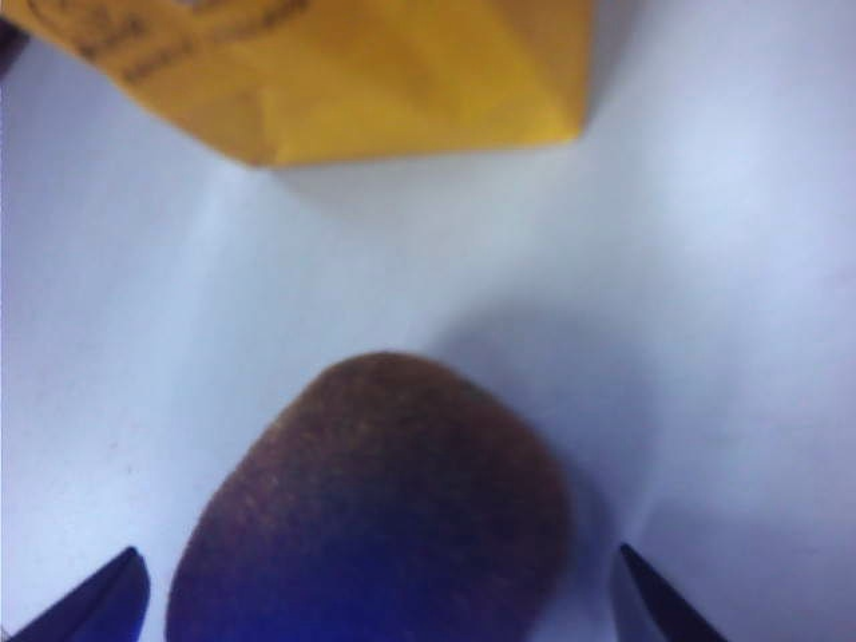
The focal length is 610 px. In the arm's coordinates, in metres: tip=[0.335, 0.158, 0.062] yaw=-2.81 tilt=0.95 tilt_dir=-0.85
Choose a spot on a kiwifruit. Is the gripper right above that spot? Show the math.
Kiwifruit: pixel (396, 508)
Going straight down, the gripper lands at: (378, 555)
Gap right in the picture ≈ 0.007 m
Gap up in the picture ≈ 0.007 m
Picture right, in the arm's axes = (cos(yaw), sin(yaw)) = (cos(-2.81), sin(-2.81)) = (-0.946, -0.326)
Picture up, in the arm's axes = (-sin(yaw), cos(yaw)) = (0.326, -0.946)
Move = gap right · picture right + gap up · picture up = 0.007 · (-0.946, -0.326) + 0.007 · (0.326, -0.946) = (-0.004, -0.009) m
New position = tip + move = (0.335, 0.158) + (-0.004, -0.009) = (0.331, 0.149) m
Length of the move = √((-0.004)² + (-0.009)²) = 0.010 m
Lined up (within 0.02 m)? 0.010 < 0.02, so yes
